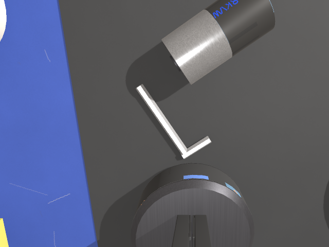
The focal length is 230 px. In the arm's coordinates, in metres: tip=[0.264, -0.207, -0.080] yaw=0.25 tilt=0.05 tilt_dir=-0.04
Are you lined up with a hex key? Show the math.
Hex key: pixel (168, 127)
Going straight down, the gripper lands at: (191, 229)
Gap right in the picture: about -0.015 m
Gap up in the picture: about 0.063 m
Picture right, in the arm's axes = (cos(yaw), sin(yaw)) = (cos(0.25), sin(0.25)) = (0.969, 0.247)
Picture up, in the arm's axes = (-sin(yaw), cos(yaw)) = (-0.247, 0.969)
Move = gap right * picture right + gap up * picture up = -0.015 * (0.969, 0.247) + 0.063 * (-0.247, 0.969) = (-0.030, 0.057) m
New position = tip + move = (0.264, -0.207) + (-0.030, 0.057) = (0.234, -0.150) m
Length of the move = sqrt((-0.030)^2 + 0.057^2) = 0.064 m
Lined up (within 0.02 m)? 0.064 >= 0.02, so no
